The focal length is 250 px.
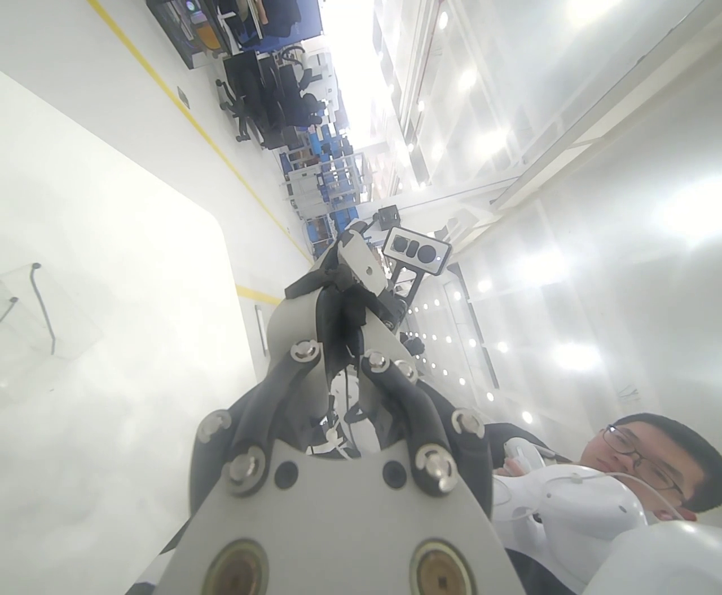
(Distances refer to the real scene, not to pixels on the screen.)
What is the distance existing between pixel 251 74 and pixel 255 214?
5.756ft

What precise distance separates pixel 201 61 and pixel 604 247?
771.3 cm

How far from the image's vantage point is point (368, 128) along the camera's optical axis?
796.2cm

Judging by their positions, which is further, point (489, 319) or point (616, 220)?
point (489, 319)

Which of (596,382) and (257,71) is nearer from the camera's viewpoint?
(257,71)

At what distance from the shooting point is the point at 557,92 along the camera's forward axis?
5287 mm

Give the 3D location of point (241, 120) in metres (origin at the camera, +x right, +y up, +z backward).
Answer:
(-1.338, 2.218, -3.184)

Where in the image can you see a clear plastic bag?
(34, 303)

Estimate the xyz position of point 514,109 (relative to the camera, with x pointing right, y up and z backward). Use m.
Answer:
(4.243, 4.753, -6.389)

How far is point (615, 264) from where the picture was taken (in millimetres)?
5298

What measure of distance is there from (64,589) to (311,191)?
6.372 meters

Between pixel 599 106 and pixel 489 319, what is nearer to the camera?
pixel 599 106

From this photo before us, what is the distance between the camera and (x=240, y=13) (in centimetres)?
228.5

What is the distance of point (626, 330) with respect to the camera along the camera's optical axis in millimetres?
5463

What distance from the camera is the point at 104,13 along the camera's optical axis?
1.417 meters

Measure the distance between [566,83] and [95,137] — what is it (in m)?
7.837

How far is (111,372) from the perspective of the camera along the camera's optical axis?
320mm

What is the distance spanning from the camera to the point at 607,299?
568.2 cm
